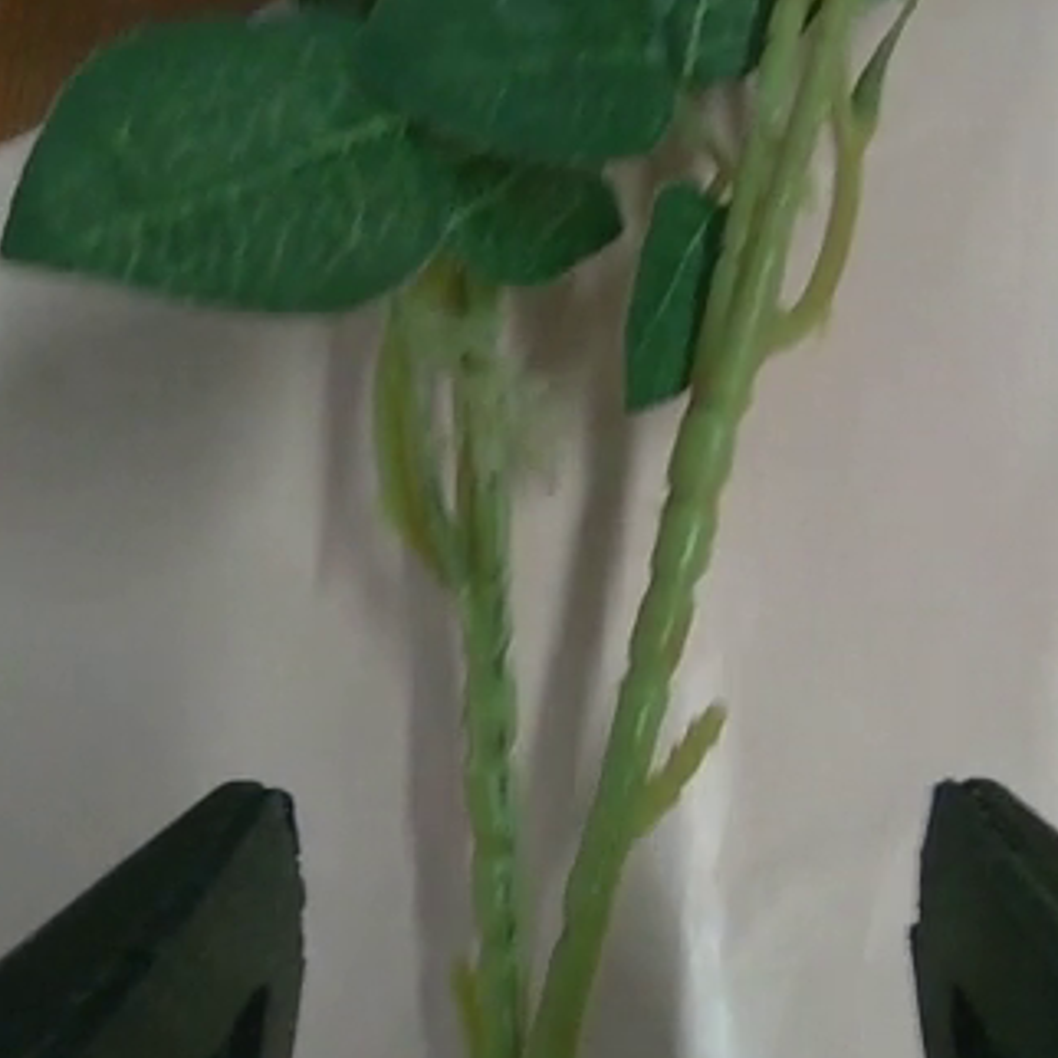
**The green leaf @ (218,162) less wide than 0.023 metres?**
nope

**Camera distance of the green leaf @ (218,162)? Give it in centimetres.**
10.9 centimetres

